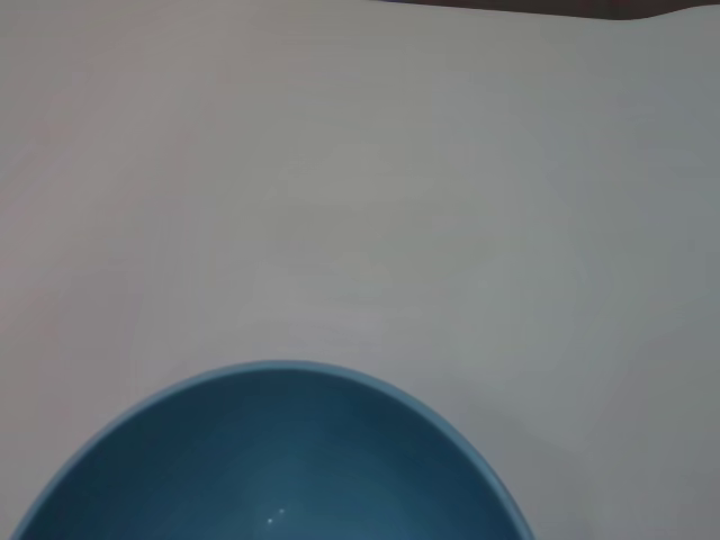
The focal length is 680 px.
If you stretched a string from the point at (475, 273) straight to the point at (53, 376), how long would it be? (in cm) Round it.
20 cm
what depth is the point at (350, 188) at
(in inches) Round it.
14 in
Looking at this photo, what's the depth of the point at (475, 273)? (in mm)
315 mm
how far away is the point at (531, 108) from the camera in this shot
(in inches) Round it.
15 in
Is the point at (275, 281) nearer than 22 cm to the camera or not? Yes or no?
no
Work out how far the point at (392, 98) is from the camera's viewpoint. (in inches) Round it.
16 in
